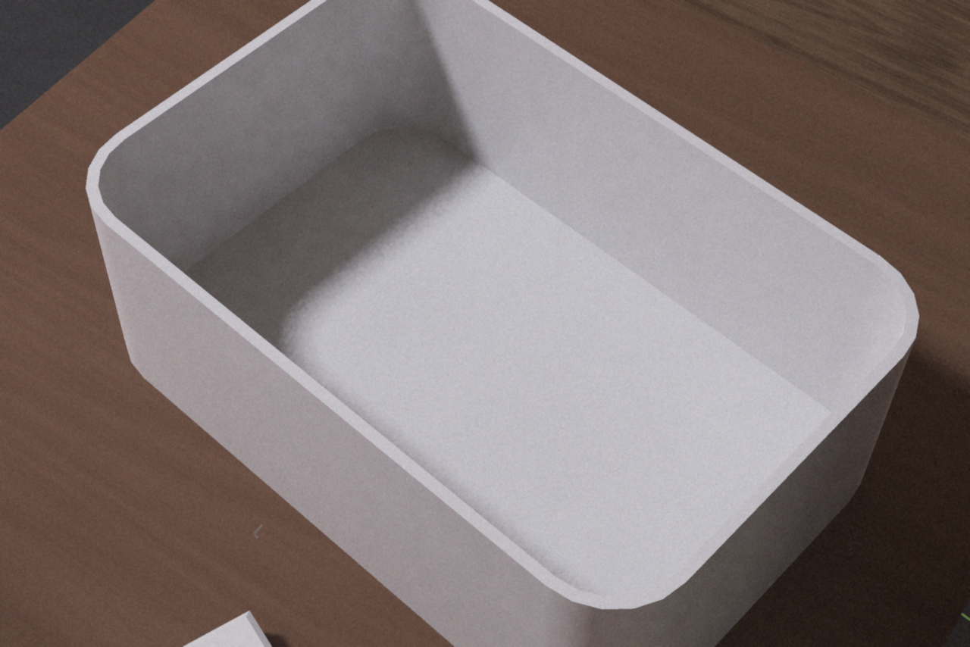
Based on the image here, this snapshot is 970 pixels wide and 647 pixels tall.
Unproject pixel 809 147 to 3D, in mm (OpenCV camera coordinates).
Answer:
(112, -61, 586)

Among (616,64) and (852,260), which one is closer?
(852,260)

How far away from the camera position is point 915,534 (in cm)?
49.6

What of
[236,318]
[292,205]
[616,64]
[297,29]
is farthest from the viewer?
[616,64]

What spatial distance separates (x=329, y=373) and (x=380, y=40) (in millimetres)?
111

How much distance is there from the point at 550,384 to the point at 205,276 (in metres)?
0.117

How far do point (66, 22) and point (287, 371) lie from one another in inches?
60.92

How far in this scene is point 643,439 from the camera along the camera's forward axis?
510 millimetres

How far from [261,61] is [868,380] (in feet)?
0.669

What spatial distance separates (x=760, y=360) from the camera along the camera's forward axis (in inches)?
20.76

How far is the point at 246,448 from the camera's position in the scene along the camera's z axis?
495 millimetres

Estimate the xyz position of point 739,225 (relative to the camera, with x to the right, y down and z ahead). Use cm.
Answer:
(7.4, -2.8, 49.3)

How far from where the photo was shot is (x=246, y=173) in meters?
0.539

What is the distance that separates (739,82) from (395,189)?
13.2cm

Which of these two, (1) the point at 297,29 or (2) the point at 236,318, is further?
(1) the point at 297,29

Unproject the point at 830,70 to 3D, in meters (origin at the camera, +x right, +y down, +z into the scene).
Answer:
(0.170, -0.124, 0.836)

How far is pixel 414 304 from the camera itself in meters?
0.539

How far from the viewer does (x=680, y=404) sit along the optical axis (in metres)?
0.518

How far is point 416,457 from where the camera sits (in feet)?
1.656

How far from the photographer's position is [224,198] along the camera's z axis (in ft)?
1.765

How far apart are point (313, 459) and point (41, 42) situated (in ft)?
4.964

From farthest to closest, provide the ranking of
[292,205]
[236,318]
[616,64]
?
[616,64], [292,205], [236,318]

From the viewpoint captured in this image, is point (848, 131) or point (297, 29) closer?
point (297, 29)
